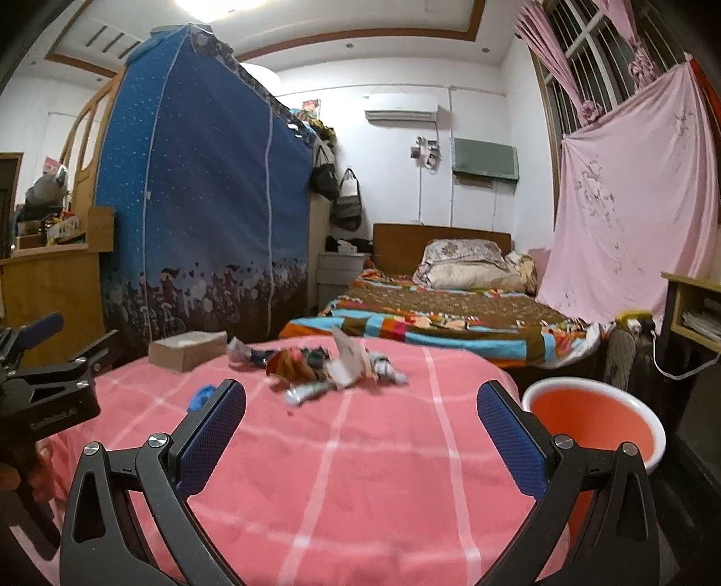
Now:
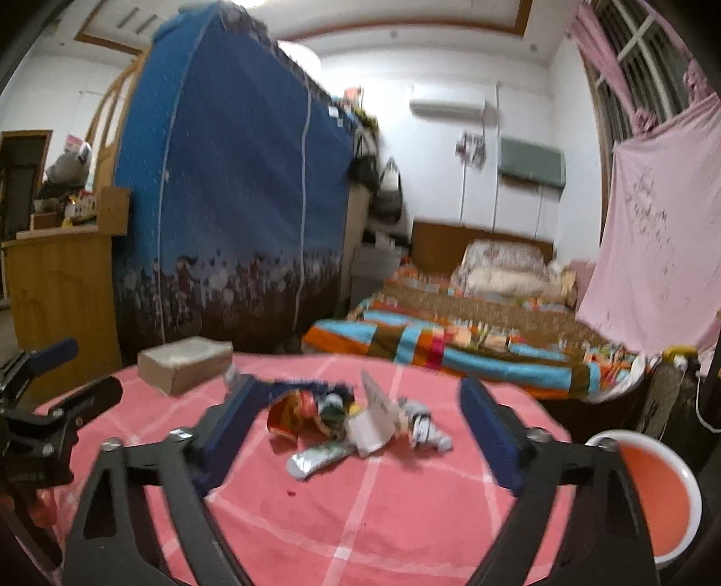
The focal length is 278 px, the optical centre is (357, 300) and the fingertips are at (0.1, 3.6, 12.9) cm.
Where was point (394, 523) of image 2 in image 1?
[367, 424]
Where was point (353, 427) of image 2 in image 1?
[331, 369]
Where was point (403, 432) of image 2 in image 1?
[368, 372]
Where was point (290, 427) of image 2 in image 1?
[284, 374]
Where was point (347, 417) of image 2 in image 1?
[325, 363]
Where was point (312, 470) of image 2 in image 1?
[303, 398]
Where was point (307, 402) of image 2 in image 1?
[295, 352]
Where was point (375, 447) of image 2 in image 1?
[348, 381]
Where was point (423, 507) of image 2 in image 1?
[388, 414]
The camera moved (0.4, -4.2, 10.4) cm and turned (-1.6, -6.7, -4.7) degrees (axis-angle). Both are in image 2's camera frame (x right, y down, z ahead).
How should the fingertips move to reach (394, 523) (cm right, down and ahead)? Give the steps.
In image 1: (367, 424)
Lens distortion: too large to triangulate
Depth by eye ≈ 14.6 cm
Right of the camera ≈ 2.6 cm
Down from the camera ≈ 15.5 cm
From the fingertips = (right, down, depth) - fingertips = (2.6, 15.5, 14.6) - (0.1, 3.6, 12.9) = (2.5, 11.9, 1.7) cm
Between the fingers? no
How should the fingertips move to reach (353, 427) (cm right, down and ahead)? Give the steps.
In image 1: (331, 369)
Lens distortion: too large to triangulate
Depth by eye ≈ 23.3 cm
Right of the camera ≈ -0.3 cm
Down from the camera ≈ 11.5 cm
From the fingertips = (right, down, depth) - fingertips = (-0.3, 11.5, 23.3) - (0.1, 3.6, 12.9) = (-0.4, 7.9, 10.4) cm
Between the fingers? no
